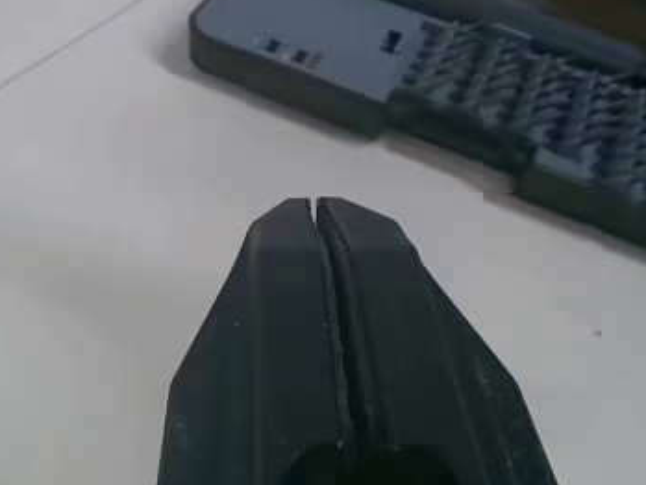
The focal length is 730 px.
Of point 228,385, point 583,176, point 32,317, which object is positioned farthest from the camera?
point 583,176

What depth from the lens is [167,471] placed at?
6.2 centimetres

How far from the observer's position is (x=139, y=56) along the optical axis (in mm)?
242

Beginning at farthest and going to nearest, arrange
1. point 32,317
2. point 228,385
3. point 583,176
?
point 583,176 > point 32,317 > point 228,385

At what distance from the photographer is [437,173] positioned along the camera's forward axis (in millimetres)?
229

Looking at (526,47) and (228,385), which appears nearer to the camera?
(228,385)

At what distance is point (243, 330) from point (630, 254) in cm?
17.8

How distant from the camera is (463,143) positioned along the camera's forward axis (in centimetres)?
23.4

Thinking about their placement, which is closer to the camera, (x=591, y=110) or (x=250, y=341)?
(x=250, y=341)

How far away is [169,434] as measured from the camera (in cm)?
6.5

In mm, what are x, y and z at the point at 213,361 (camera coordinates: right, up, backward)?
(-10, -11, -67)

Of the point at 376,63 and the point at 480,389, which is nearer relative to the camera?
the point at 480,389

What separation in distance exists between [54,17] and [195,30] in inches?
2.15

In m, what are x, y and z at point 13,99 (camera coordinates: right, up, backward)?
(-0.098, 0.045, -0.221)

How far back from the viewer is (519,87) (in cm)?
24.2

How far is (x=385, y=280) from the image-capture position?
7.5 cm

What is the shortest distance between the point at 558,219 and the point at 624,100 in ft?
0.169

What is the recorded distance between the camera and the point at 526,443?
0.212ft

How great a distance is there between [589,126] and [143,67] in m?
0.145

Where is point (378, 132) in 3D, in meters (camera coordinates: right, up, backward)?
(0.018, 0.036, -0.236)

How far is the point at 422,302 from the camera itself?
0.073m

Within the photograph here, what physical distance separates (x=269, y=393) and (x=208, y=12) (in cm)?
20.6

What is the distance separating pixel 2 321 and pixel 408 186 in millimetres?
120
